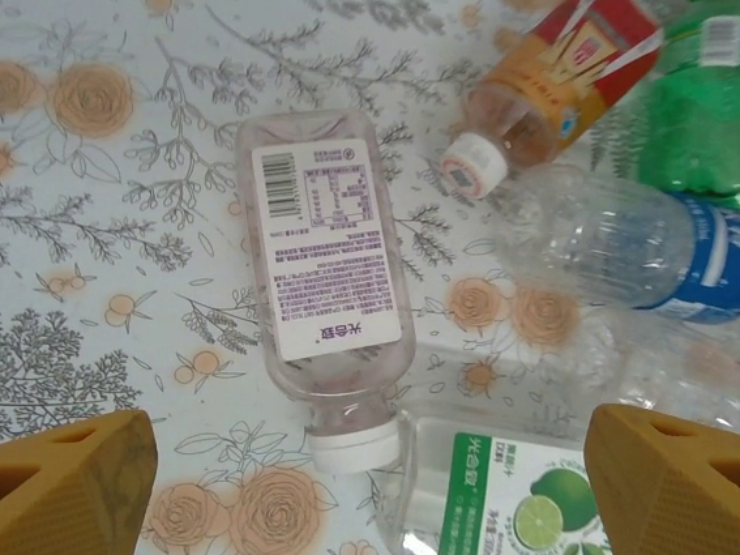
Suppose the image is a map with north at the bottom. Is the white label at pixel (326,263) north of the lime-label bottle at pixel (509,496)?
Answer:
No
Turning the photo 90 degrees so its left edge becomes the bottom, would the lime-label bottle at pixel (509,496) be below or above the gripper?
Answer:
Above
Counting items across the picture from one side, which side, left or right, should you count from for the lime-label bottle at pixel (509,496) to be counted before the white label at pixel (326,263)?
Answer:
Right
